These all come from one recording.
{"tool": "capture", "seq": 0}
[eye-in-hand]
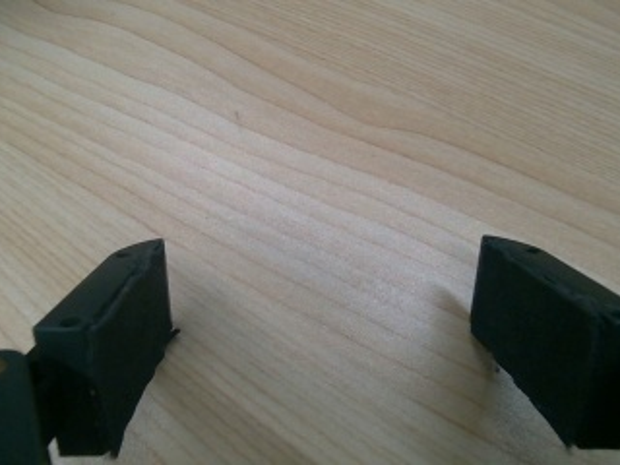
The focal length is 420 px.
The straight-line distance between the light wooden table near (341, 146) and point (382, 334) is 6 cm.
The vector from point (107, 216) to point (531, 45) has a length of 16 cm.
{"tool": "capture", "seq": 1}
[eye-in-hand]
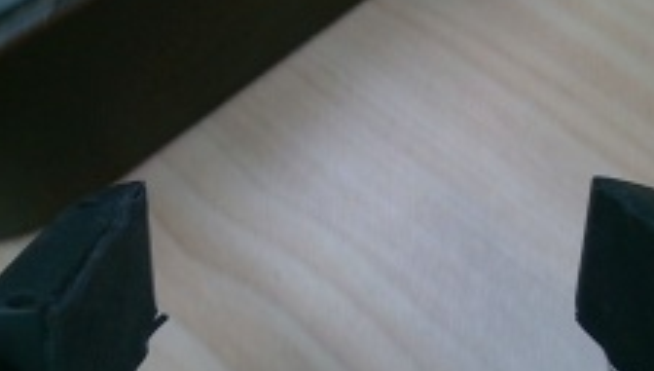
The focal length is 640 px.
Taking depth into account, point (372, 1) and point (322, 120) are 5 cm apart.
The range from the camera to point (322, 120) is 19 cm.
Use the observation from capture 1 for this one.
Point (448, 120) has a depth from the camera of 19 cm.
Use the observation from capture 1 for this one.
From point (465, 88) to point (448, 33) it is 2 cm.
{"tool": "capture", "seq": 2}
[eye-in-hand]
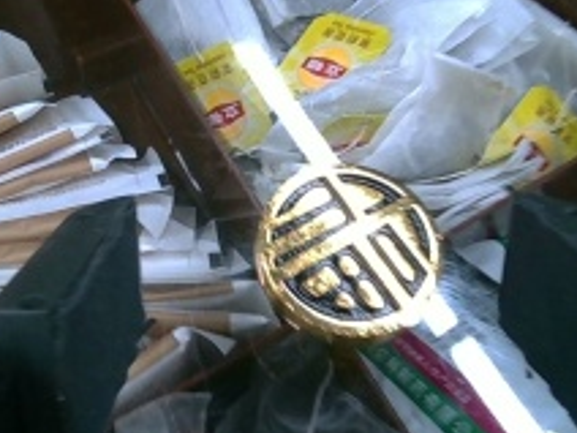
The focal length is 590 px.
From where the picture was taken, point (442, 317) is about 16 cm away.
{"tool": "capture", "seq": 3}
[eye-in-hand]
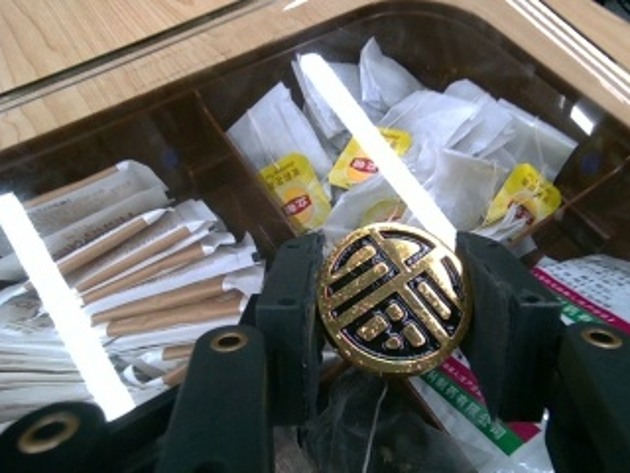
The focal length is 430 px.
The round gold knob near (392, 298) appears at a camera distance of 9 cm.
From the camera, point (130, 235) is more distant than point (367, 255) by 7 cm.
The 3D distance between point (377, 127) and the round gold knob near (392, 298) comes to 11 cm.
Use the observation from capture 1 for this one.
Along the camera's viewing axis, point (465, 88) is 20 cm out.
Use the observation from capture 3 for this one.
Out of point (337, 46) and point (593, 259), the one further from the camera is point (337, 46).
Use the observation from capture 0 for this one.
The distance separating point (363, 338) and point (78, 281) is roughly 8 cm.
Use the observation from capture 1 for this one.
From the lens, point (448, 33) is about 21 cm away.
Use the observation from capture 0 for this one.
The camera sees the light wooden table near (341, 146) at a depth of 13 cm.
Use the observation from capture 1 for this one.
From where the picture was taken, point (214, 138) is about 18 cm away.
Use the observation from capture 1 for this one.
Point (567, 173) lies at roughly 19 cm from the camera.
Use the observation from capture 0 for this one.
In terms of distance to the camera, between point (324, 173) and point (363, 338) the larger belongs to point (324, 173).
